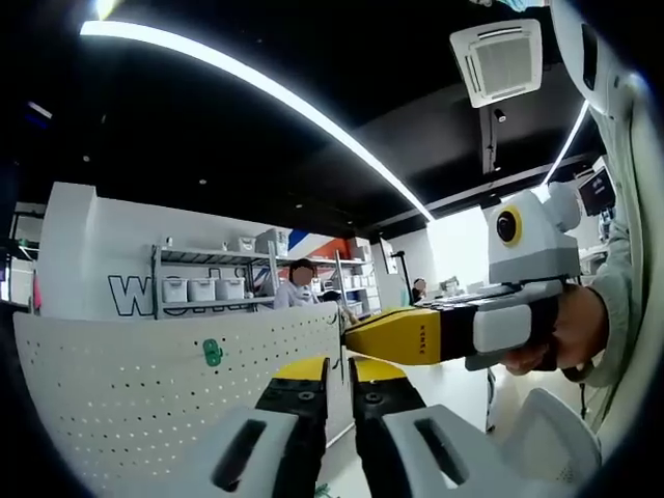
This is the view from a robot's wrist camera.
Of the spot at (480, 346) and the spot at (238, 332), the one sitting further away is the spot at (238, 332).
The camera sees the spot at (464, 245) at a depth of 4.93m.
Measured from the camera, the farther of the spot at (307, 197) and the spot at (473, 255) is the spot at (473, 255).
